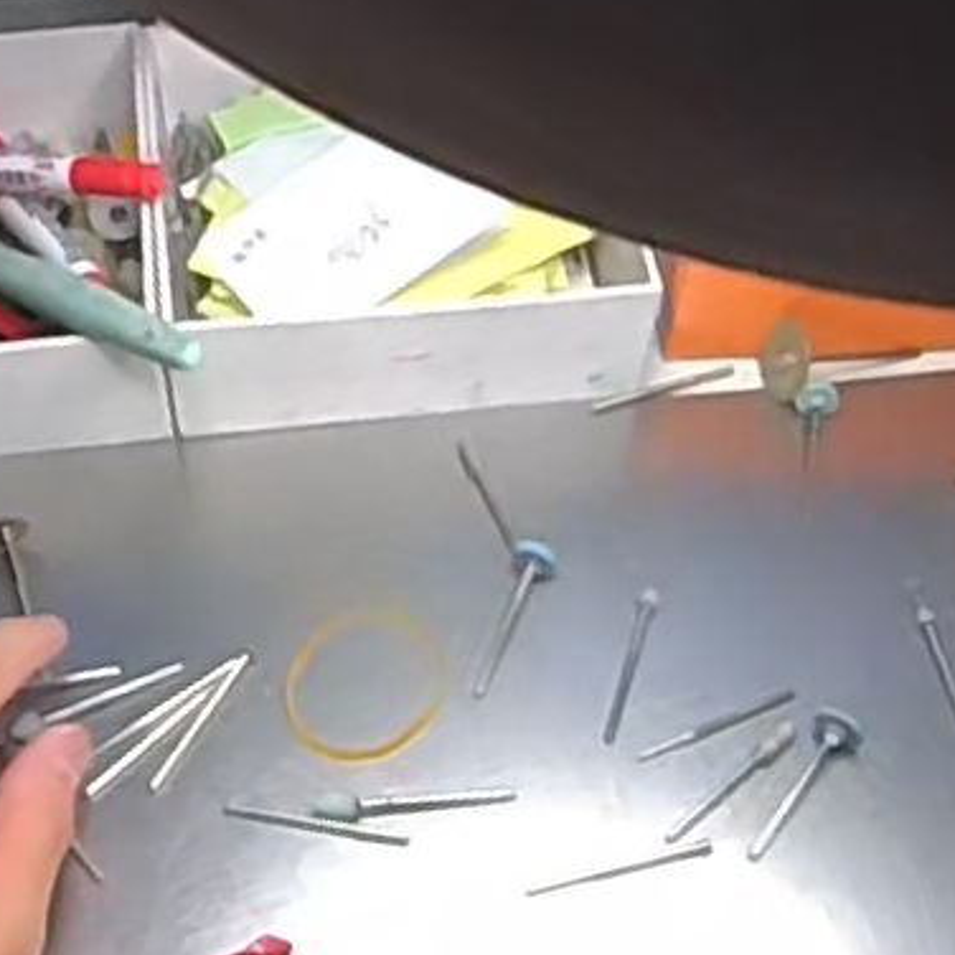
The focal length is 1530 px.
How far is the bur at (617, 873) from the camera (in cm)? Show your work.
Edge pixels: (524, 895), (712, 844)
Physical size ≈ 4.4 cm
Size in pixels = sqrt((712 - 524)^2 + (895 - 844)^2) = 195 px
Depth = focal length * physical size / size in pixels = 1530 * 4.4 / 195 = 34.5 cm
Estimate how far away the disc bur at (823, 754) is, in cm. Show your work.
Edge pixels: (833, 711), (757, 864)
Physical size ≈ 3.9 cm
Size in pixels = sqrt((833 - 757)^2 + (864 - 711)^2) = 171 px
Depth = focal length * physical size / size in pixels = 1530 * 3.9 / 171 = 34.9 cm
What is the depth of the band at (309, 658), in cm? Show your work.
Edge pixels: (281, 688), (450, 688)
Physical size ≈ 4.1 cm
Size in pixels = 450 - 281 = 169 px
Depth = focal length * physical size / size in pixels = 1530 * 4.1 / 169 = 37.1 cm
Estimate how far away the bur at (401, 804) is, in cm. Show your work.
Edge pixels: (312, 810), (517, 800)
Physical size ≈ 4.8 cm
Size in pixels = sqrt((517 - 312)^2 + (810 - 800)^2) = 205 px
Depth = focal length * physical size / size in pixels = 1530 * 4.8 / 205 = 35.8 cm
